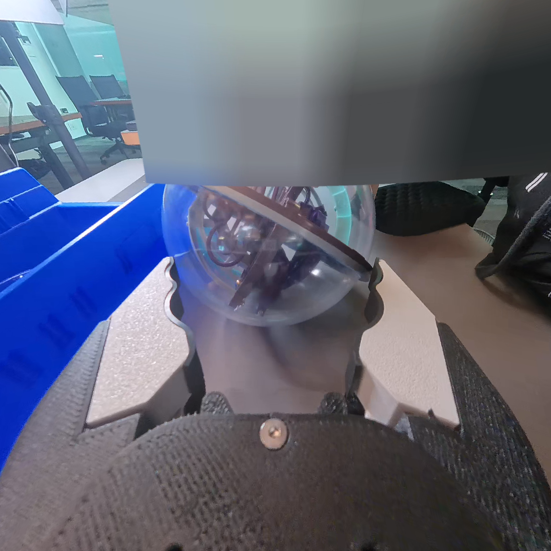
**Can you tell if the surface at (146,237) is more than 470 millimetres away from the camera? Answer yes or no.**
no

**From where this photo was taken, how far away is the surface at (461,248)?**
282 millimetres or so.

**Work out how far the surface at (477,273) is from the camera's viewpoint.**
That's 247 millimetres.

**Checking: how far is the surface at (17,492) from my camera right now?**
I'd estimate 45 millimetres.

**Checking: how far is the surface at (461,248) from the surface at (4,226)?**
About 540 millimetres, straight-line.

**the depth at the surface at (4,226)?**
Approximately 266 millimetres.

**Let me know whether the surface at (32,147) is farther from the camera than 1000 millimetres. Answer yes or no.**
yes

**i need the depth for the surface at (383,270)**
114 millimetres or so.

